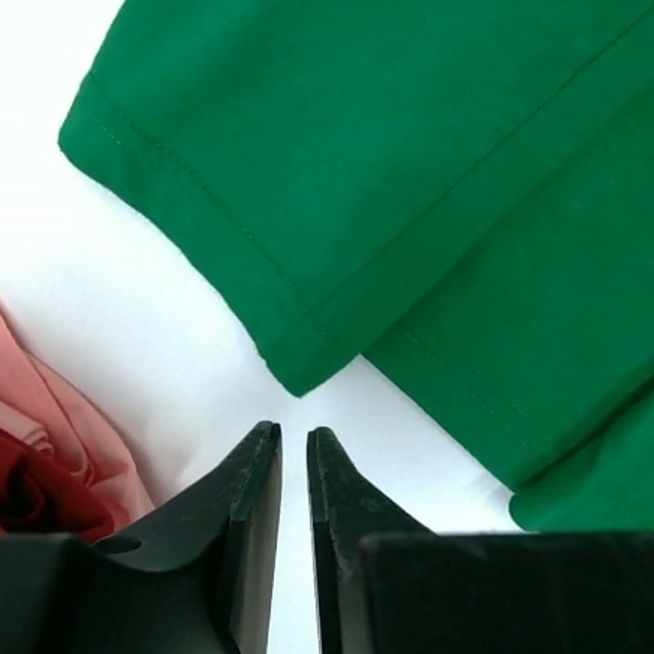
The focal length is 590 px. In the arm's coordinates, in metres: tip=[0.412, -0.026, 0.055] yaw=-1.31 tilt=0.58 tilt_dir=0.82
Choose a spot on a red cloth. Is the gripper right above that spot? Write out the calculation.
Red cloth: pixel (18, 485)
Where the gripper would land: (323, 389)
Error right in the picture ≈ -0.089 m
Error up in the picture ≈ -0.030 m
Picture right, in the arm's axes = (cos(yaw), sin(yaw)) = (cos(-1.31), sin(-1.31)) = (0.258, -0.966)
Picture up, in the arm's axes = (-sin(yaw), cos(yaw)) = (0.966, 0.258)
Move = error right × picture right + error up × picture up = -0.089 × (0.258, -0.966) + (-0.030) × (0.966, 0.258) = (-0.052, 0.078) m
Target = tip + move = (0.412, -0.026) + (-0.052, 0.078) = (0.360, 0.052) m
Length of the move = √((-0.052)² + 0.078²) = 0.094 m
Lined up (within 0.02 m)? 0.094 ≥ 0.02, so no
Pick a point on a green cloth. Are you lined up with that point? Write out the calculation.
Green cloth: pixel (511, 201)
Where the gripper would land: (323, 389)
Error right in the picture ≈ 0.045 m
Error up in the picture ≈ 0.054 m
Picture right, in the arm's axes = (cos(yaw), sin(yaw)) = (cos(-1.31), sin(-1.31)) = (0.258, -0.966)
Picture up, in the arm's axes = (-sin(yaw), cos(yaw)) = (0.966, 0.258)
Move = error right × picture right + error up × picture up = 0.045 × (0.258, -0.966) + 0.054 × (0.966, 0.258) = (0.064, -0.030) m
Target = tip + move = (0.412, -0.026) + (0.064, -0.030) = (0.476, -0.056) m
Length of the move = √(0.064² + (-0.030)²) = 0.071 m
Lined up (within 0.02 m)? 0.071 ≥ 0.02, so no
